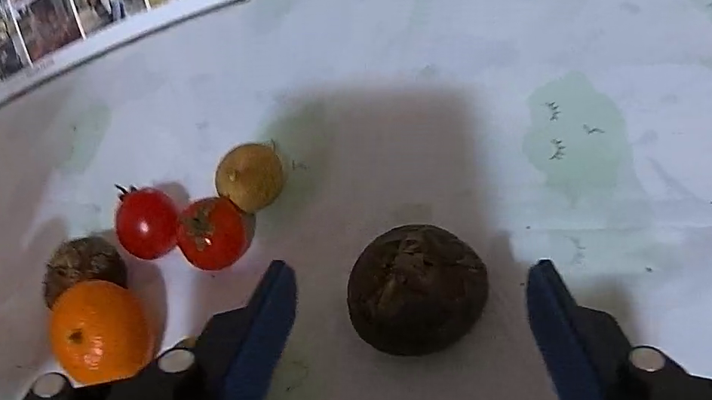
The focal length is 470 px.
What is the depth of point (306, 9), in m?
0.28
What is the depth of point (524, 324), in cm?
13.2
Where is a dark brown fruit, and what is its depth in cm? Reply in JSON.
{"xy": [418, 286], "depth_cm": 12.3}
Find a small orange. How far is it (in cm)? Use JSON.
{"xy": [100, 331], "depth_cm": 11.6}
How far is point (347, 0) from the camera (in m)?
0.28
